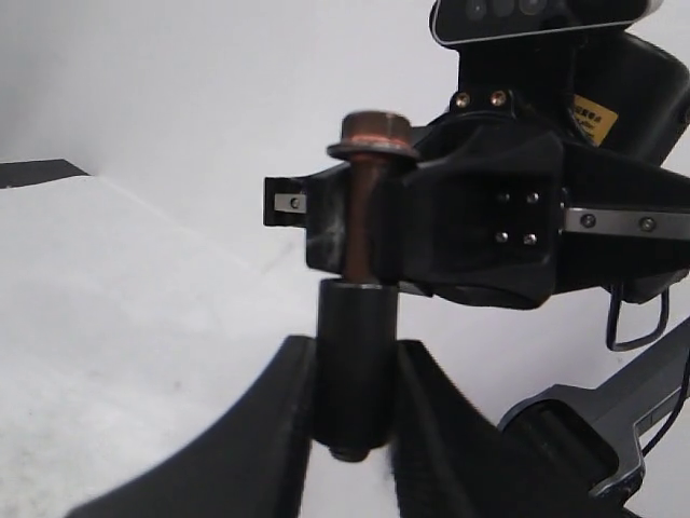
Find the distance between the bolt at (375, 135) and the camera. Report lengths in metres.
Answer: 0.111m
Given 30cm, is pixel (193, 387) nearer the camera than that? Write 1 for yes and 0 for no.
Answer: 0
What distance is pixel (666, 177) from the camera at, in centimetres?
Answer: 15.2cm
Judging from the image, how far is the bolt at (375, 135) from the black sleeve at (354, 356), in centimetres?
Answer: 4.6cm
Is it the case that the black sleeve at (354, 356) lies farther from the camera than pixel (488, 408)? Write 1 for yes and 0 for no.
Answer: 0
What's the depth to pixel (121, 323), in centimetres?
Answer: 55.0cm
